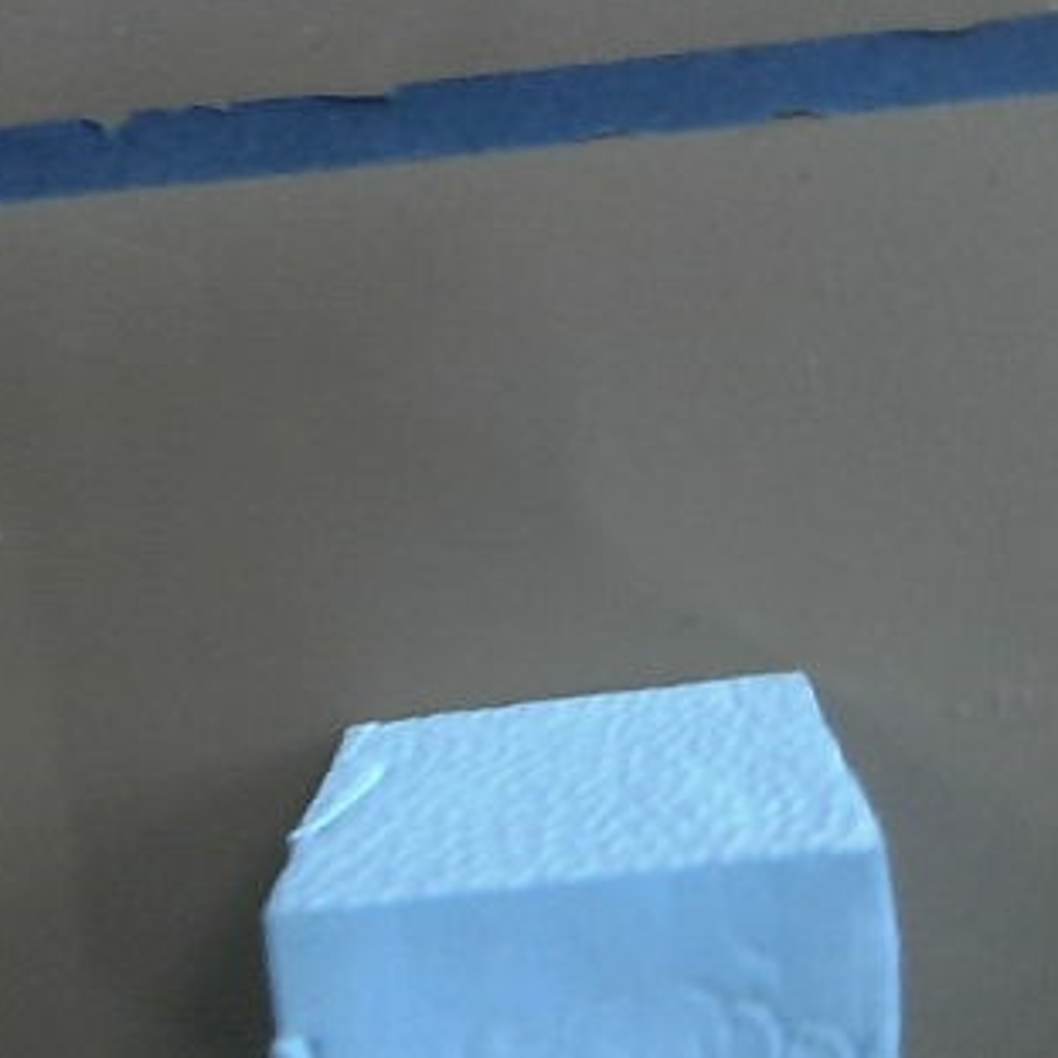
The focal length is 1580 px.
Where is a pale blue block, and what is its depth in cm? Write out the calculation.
Location: (583, 933)
Edges: (271, 952), (893, 924)
Size in pixels = √((893 - 271)² + (952 - 924)²) = 623 px
Real size ≈ 5.9 cm
Distance from the camera = focal length × real size / size in pixels = 1580 × 5.9 / 623 = 15.0 cm
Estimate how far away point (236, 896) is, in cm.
21.3
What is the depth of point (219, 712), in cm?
21.1
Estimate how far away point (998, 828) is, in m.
0.21
